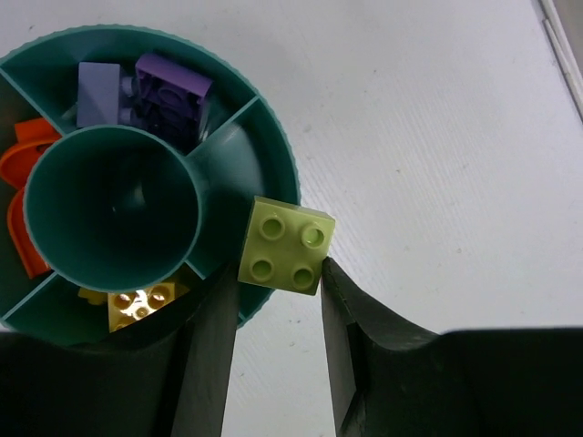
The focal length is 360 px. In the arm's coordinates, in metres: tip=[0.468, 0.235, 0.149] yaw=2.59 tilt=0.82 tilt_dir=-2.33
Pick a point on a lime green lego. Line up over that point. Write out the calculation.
Lime green lego: pixel (284, 244)
Going straight down, the gripper lands at: (280, 267)
Offset right in the image ≈ -0.001 m
Offset up in the image ≈ 0.011 m
Image right, in the arm's axes = (cos(yaw), sin(yaw)) = (cos(2.59), sin(2.59)) = (-0.852, 0.524)
Image up, in the arm's axes = (-sin(yaw), cos(yaw)) = (-0.524, -0.852)
Move = offset right · image right + offset up · image up = -0.001 · (-0.852, 0.524) + 0.011 · (-0.524, -0.852) = (-0.005, -0.010) m
Target = tip + move = (0.468, 0.235) + (-0.005, -0.010) = (0.463, 0.225) m
Distance to move = √((-0.005)² + (-0.010)²) = 0.011 m
Lined up before moving (within 0.02 m)? 0.011 < 0.02, so yes
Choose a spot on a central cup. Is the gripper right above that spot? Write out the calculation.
Central cup: pixel (110, 205)
Going straight down, the gripper lands at: (280, 267)
Offset right in the image ≈ -0.085 m
Offset up in the image ≈ 0.025 m
Image right, in the arm's axes = (cos(yaw), sin(yaw)) = (cos(2.59), sin(2.59)) = (-0.852, 0.524)
Image up, in the arm's axes = (-sin(yaw), cos(yaw)) = (-0.524, -0.852)
Move = offset right · image right + offset up · image up = -0.085 · (-0.852, 0.524) + 0.025 · (-0.524, -0.852) = (0.059, -0.066) m
Target = tip + move = (0.468, 0.235) + (0.059, -0.066) = (0.527, 0.169) m
Distance to move = √(0.059² + (-0.066)²) = 0.089 m
Lined up (within 0.02 m)? 0.089 ≥ 0.02, so no
